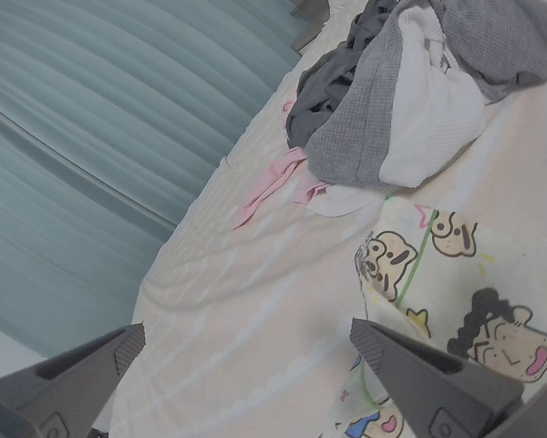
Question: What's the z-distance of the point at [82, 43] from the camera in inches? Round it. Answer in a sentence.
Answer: The estimated depth of the point at [82, 43] from the camera is 27 inches.

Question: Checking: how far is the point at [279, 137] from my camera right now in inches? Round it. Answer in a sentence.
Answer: The distance between the camera and the point at [279, 137] comes out to 20 inches.

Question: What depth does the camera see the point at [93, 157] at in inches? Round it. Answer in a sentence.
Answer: The distance between the lens and the point at [93, 157] is 36 inches.

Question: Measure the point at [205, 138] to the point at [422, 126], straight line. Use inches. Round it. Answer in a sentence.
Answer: The point at [205, 138] and the point at [422, 126] are 46 inches apart.

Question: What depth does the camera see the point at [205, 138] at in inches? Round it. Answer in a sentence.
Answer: The point at [205, 138] appears at a camera distance of 44 inches.

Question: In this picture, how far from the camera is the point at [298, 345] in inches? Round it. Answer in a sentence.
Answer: From the lens, the point at [298, 345] is about 7 inches away.

